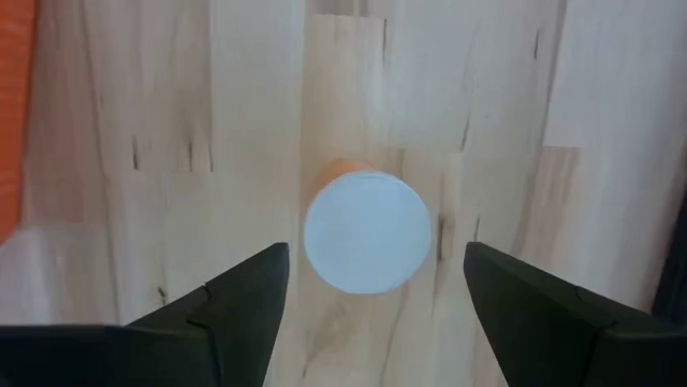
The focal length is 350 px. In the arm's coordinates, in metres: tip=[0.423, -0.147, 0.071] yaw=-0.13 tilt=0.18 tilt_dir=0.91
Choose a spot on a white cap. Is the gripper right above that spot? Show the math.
White cap: at (368, 225)
Where the gripper would land: (371, 241)
Offset right in the picture ≈ -0.001 m
Offset up in the picture ≈ 0.006 m
Picture right, in the arm's axes = (cos(yaw), sin(yaw)) = (cos(-0.13), sin(-0.13)) = (0.992, -0.130)
Picture up, in the arm's axes = (-sin(yaw), cos(yaw)) = (0.130, 0.992)
Move = offset right × picture right + offset up × picture up = -0.001 × (0.992, -0.130) + 0.006 × (0.130, 0.992) = (0.000, 0.006) m
Target = tip + move = (0.423, -0.147) + (0.000, 0.006) = (0.423, -0.141) m
Length of the move = √(0.000² + 0.006²) = 0.006 m
Lined up (within 0.02 m)? 0.006 < 0.02, so yes
